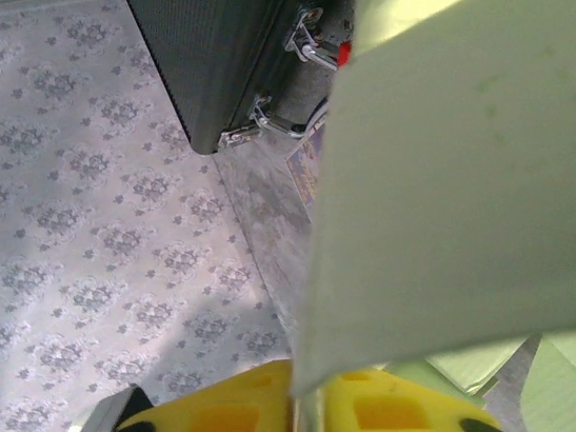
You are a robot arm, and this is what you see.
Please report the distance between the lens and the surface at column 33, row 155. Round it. 56 cm
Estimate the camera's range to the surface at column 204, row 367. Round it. 63 cm
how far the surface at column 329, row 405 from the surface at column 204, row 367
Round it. 61 cm
